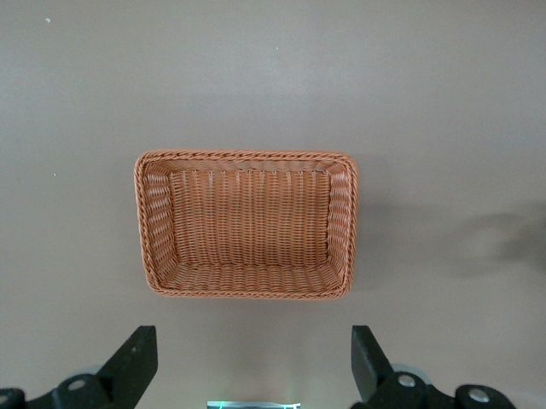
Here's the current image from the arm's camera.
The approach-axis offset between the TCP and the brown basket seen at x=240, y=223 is 41 cm.
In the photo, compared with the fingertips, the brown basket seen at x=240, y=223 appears higher.
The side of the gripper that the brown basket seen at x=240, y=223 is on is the left.
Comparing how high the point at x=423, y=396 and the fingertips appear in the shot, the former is lower.
